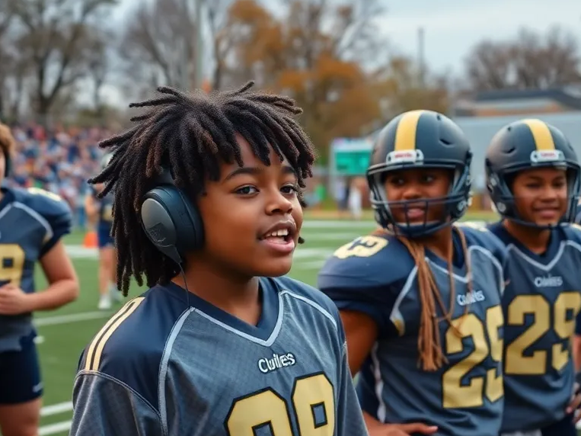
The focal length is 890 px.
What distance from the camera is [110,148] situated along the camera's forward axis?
2.31 meters

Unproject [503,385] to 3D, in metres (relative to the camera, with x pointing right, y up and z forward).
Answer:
(0.83, -0.65, 3.40)

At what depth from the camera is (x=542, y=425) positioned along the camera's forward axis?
11.2 ft

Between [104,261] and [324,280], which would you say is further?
[104,261]

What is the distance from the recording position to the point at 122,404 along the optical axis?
1.82m

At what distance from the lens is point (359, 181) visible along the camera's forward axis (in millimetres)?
38466

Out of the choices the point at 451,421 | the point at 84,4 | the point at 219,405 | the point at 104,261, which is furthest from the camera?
the point at 84,4

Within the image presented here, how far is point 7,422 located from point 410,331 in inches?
93.2

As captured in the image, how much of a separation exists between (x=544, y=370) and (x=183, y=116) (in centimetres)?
207

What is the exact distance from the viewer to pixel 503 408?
11.1 feet

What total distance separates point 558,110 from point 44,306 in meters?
41.1

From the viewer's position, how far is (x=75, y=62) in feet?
166

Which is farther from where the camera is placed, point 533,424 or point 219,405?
point 533,424

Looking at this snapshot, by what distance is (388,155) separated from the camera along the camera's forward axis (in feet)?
10.6

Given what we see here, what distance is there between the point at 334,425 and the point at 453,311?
920 millimetres

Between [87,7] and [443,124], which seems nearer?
[443,124]

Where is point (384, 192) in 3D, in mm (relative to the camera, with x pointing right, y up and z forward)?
(342, 93, 3238)

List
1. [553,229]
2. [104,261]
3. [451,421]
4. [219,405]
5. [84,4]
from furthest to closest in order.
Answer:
1. [84,4]
2. [104,261]
3. [553,229]
4. [451,421]
5. [219,405]

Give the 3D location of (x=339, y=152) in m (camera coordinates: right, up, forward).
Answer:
(2.08, 2.76, 37.27)

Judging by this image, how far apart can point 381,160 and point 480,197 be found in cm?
3244

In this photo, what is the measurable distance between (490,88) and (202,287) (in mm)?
62137

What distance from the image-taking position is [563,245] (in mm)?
3655

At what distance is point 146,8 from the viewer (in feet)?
186
